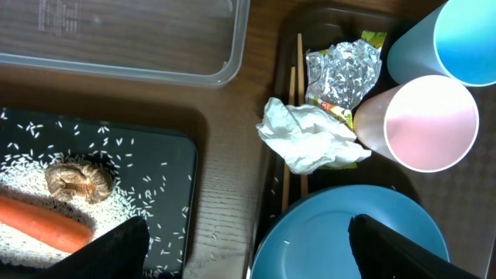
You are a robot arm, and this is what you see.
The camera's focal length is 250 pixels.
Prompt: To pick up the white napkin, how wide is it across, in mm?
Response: In reality, the white napkin is 63 mm wide.

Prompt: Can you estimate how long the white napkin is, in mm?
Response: The physical length of the white napkin comes to roughly 97 mm.

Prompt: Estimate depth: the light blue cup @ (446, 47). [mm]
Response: The camera is separated from the light blue cup @ (446, 47) by 250 mm.

